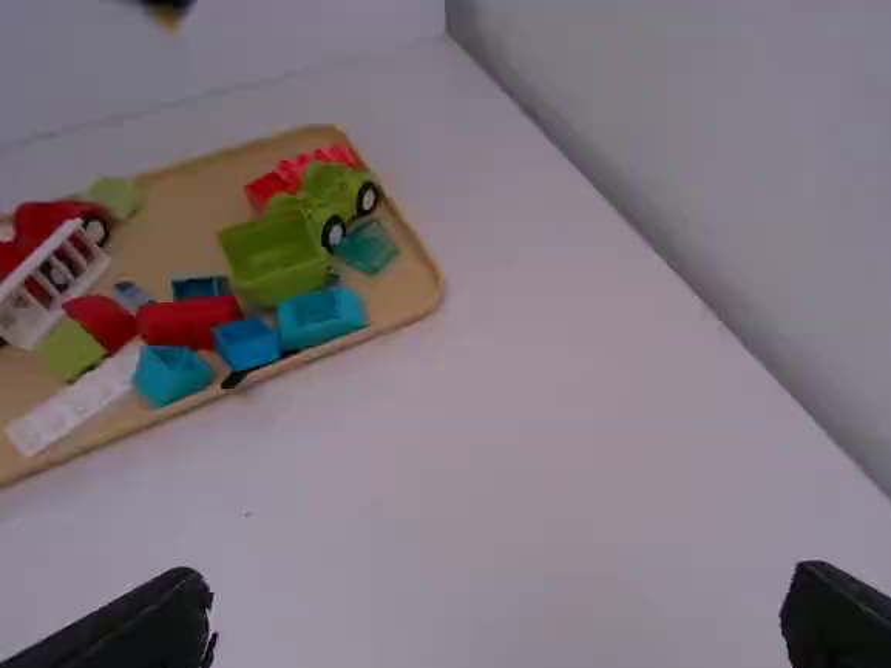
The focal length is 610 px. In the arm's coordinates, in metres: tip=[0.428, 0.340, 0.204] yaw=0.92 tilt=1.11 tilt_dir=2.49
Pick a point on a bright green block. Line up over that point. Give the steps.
Bright green block: pixel (70, 350)
Going straight down, the gripper lands: below the picture
Error right in the picture ~ -0.288 m
Error up in the picture ~ 0.230 m
Picture right, in the arm's axes = (cos(yaw), sin(yaw)) = (cos(0.92), sin(0.92)) = (0.606, 0.796)
Picture up, in the arm's axes = (-sin(yaw), cos(yaw)) = (-0.796, 0.606)
Move = error right * picture right + error up * picture up = -0.288 * (0.606, 0.796) + 0.230 * (-0.796, 0.606) = (-0.358, -0.090) m
Target = tip + move = (0.428, 0.340) + (-0.358, -0.090) = (0.070, 0.250) m
Distance to move = sqrt((-0.358)**2 + (-0.090)**2) = 0.369 m
Lined up to begin with (within 0.02 m)? 0.369 >= 0.02, so no
